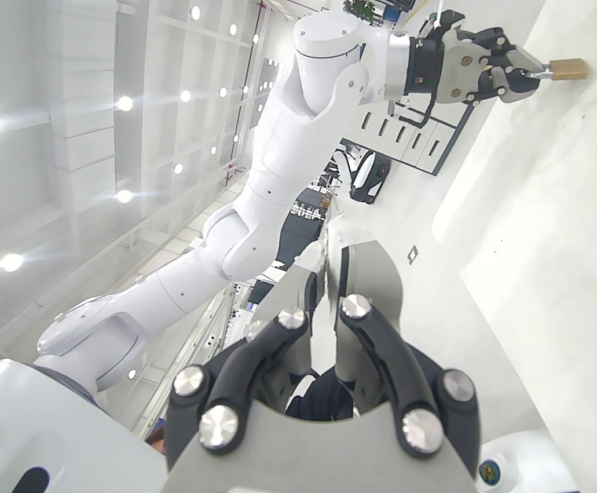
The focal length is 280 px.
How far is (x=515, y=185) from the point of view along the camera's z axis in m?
0.334

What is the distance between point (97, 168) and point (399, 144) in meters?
3.674

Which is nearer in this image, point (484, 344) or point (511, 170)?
point (511, 170)

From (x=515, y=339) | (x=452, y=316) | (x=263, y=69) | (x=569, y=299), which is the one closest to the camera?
(x=569, y=299)

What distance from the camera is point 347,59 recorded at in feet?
0.948

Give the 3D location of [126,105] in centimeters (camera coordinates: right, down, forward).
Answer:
(-222.0, -183.6, 348.2)

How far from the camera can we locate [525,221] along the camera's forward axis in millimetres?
305

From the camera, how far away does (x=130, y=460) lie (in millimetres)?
299

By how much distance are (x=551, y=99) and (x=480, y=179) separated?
13.5 cm

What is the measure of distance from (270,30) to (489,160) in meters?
6.661

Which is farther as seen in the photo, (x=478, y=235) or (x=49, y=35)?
(x=49, y=35)

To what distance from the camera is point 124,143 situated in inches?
147.34

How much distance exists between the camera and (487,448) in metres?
0.598

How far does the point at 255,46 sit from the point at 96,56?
11.769 feet

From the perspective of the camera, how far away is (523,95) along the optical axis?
0.942 ft

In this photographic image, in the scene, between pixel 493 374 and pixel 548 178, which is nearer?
pixel 548 178

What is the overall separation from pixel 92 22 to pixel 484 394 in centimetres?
441.0

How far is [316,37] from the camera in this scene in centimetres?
27.8

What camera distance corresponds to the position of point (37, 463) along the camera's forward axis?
23.9cm

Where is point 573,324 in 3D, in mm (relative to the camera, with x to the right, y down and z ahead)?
(239, 68, 220)

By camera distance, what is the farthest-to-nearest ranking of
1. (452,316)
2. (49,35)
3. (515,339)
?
(49,35) > (452,316) > (515,339)

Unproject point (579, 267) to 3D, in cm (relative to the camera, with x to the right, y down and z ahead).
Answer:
(25.4, 1.9, 22.8)

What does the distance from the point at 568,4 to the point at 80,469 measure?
2.564 feet
